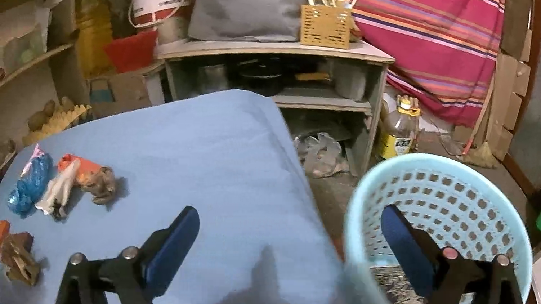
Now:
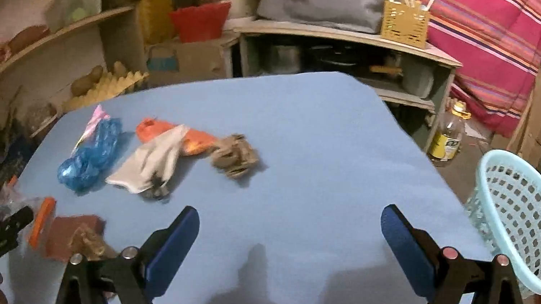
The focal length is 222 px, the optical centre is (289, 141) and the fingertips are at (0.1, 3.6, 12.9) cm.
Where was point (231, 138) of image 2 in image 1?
[99, 170]
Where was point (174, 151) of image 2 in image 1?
[68, 182]
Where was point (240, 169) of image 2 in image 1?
[103, 196]
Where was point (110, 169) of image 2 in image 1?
[40, 196]
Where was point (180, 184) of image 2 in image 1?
[74, 208]
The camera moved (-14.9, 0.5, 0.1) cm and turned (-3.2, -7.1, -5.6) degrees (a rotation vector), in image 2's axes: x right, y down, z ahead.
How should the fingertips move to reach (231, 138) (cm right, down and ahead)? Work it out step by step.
Same point in image 1: (99, 170)
Lens distortion: too large to triangulate
Estimated depth ≈ 22.4 cm
Right of the camera = (x − centre x) × depth / focal length = (231 − 289) × 22.4 / 222 = -5.9 cm
Down from the camera = (y − centre y) × depth / focal length = (138 − 141) × 22.4 / 222 = -0.3 cm
Offset = (right, down, depth) − fingertips = (-5.9, -0.3, 22.4) − (0.1, 3.6, 12.9) = (-6.0, -3.9, 9.5) cm
Would closing now pinch that exact spot? no
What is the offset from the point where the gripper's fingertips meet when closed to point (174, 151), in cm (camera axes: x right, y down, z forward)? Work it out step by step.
Same point in image 1: (68, 182)
Lens distortion: too large to triangulate
Estimated depth ≈ 21.2 cm
Right of the camera ≈ -12.1 cm
Down from the camera ≈ 1.1 cm
Offset = (right, down, depth) − fingertips = (-12.1, 1.1, 21.2) − (0.1, 3.6, 12.9) = (-12.2, -2.5, 8.3) cm
Would closing now pinch that exact spot? no
